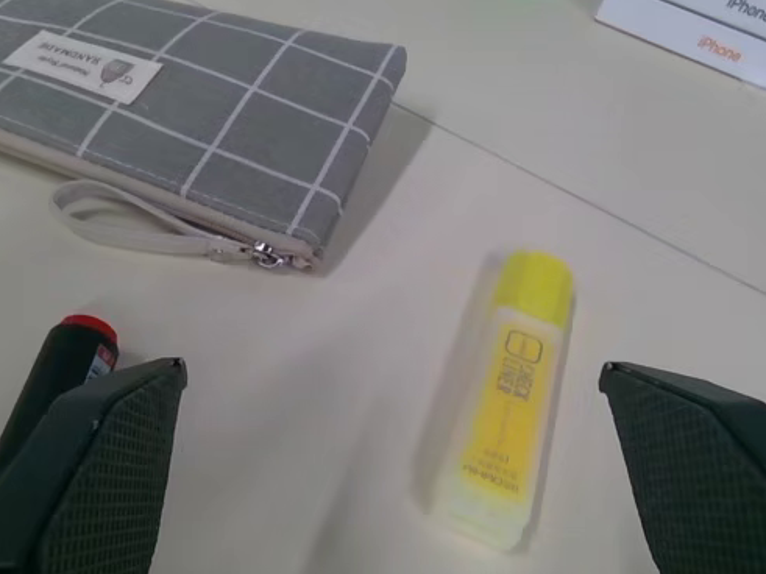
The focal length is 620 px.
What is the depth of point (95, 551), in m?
0.066
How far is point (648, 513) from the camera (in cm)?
8.8
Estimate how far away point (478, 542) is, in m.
0.165
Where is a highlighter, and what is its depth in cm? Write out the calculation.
Pixel: (489, 476)
Edge pixels: (468, 385), (552, 411)
Size in the image = sqrt((552 - 468)**2 + (411 - 385)**2) = 88 px
Real size ~ 2.6 cm
Depth = focal length * real size / size in the image = 620 * 2.6 / 88 = 18.3 cm
